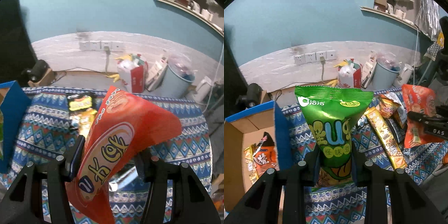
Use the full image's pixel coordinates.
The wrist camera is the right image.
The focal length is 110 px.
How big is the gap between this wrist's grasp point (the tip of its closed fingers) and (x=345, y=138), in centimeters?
4.5

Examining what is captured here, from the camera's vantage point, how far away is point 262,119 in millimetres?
274

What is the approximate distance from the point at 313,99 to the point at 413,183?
106mm

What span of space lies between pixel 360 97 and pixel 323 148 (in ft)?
0.19

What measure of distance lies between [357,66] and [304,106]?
0.79 m

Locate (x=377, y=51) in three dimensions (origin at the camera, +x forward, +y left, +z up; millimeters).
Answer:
(765, -357, 524)

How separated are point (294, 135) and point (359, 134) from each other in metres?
0.20

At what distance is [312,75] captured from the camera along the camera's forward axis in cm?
89.1

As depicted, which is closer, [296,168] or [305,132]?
[296,168]

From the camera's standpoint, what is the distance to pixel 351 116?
0.288ft

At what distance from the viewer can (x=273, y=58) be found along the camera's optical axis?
25.06 inches

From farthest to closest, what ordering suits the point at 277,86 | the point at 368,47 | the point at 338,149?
1. the point at 277,86
2. the point at 368,47
3. the point at 338,149

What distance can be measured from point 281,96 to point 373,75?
0.89 metres

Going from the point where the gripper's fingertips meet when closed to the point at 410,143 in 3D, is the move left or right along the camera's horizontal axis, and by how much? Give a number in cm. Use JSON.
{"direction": "right", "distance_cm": 15.9}

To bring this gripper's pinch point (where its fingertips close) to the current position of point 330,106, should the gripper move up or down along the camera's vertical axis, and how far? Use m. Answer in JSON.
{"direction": "up", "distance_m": 0.044}

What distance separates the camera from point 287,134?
279 millimetres

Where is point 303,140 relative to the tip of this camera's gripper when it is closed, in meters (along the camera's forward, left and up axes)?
(0.158, 0.090, -0.042)

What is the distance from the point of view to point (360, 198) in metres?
0.20

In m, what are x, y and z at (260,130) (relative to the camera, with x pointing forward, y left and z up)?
(0.307, 0.275, -0.063)

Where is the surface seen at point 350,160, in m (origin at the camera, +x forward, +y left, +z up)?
(0.095, -0.014, -0.047)

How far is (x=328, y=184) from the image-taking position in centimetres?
10.0

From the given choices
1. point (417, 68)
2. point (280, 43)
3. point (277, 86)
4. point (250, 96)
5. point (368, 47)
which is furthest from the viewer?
point (417, 68)

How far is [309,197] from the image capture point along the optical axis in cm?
19.8

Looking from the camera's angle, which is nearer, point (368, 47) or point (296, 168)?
point (296, 168)

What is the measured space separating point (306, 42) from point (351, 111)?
779mm

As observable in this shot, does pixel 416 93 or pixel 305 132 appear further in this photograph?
pixel 305 132

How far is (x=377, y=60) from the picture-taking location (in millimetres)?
784
